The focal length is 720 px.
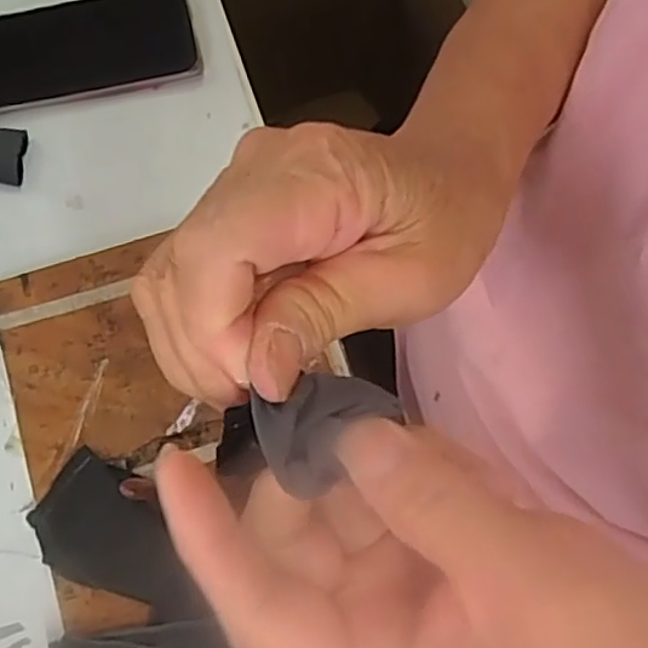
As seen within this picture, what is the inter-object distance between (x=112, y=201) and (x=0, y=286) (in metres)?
0.089

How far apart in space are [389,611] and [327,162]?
103 millimetres

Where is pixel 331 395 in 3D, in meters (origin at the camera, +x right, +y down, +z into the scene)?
(0.000, 0.016, 0.171)

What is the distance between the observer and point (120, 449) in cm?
39.6

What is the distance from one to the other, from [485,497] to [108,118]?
38.9 centimetres

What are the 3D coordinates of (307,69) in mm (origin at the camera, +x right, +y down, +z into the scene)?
(-38, -448, 1224)

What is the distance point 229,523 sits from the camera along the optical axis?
16.9 centimetres

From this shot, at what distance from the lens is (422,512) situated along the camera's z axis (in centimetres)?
16.1

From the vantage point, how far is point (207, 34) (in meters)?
0.475

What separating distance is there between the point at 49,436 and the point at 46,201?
0.151 meters

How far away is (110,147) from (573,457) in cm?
33.1

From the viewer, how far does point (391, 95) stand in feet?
4.338

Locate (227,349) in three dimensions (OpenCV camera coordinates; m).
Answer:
(-0.023, 0.005, 0.163)

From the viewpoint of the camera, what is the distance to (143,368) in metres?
0.407

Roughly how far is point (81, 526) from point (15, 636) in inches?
2.71

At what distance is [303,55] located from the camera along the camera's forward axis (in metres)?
1.184

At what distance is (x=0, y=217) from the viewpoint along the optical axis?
43.4cm

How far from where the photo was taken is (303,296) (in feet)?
0.576
